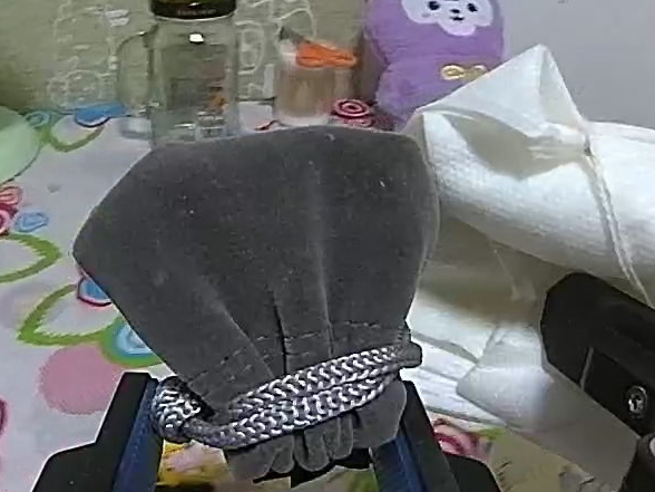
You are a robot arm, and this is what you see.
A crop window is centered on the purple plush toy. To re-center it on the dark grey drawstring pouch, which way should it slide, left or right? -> Left.
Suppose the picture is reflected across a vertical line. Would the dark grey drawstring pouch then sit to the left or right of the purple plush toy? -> Right.
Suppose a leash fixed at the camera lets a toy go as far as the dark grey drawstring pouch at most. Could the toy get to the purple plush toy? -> No.
